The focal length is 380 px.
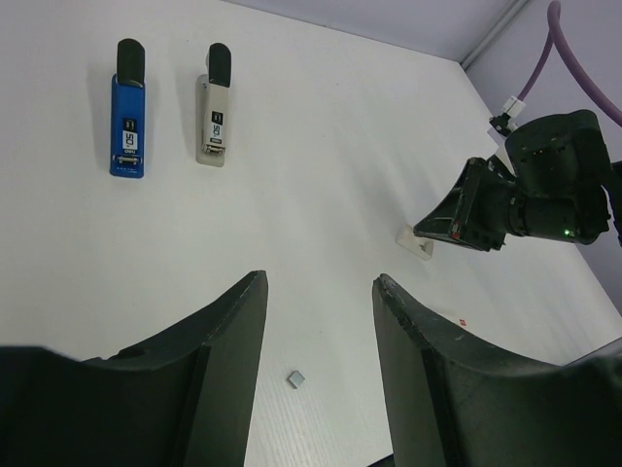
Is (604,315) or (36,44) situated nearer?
(36,44)

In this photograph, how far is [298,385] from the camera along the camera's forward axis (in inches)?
14.27

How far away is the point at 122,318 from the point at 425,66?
807 mm

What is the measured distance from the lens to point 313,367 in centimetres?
38.2

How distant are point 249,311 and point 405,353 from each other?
4.8 cm

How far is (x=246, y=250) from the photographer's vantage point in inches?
16.32

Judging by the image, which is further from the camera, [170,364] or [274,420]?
[274,420]

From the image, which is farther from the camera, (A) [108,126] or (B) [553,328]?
(B) [553,328]

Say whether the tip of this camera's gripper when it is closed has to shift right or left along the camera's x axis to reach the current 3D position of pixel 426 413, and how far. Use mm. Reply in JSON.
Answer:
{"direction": "right", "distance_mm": 20}

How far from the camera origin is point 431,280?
52.0 cm

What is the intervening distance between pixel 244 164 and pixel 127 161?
0.454 ft

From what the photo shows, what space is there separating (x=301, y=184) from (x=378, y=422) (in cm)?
29.4

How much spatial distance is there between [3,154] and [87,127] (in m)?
0.080

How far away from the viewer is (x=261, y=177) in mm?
475

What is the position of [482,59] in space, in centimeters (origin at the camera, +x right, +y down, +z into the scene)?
(42.3, -44.2, 95.5)

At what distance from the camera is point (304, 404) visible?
360 millimetres

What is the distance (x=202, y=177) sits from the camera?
17.15 inches

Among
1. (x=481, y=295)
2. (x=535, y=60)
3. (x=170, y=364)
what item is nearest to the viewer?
(x=170, y=364)

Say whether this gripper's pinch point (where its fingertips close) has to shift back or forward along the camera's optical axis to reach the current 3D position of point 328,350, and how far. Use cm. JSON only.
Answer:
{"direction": "forward", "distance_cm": 24.9}

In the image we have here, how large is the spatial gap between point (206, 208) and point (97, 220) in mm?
106

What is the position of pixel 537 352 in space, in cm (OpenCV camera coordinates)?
(32.2, 17.2, 54.5)

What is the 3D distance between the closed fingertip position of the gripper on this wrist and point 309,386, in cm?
25.7

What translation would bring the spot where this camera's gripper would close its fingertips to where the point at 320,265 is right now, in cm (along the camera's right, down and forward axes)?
(0.4, 1.7, 29.9)

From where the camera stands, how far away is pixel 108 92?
1.427ft

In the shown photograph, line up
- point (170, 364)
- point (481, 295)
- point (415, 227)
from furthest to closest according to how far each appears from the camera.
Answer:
1. point (481, 295)
2. point (415, 227)
3. point (170, 364)

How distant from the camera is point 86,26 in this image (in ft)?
1.542

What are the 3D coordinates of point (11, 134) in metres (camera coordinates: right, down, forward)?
(-0.294, -0.096, 0.362)
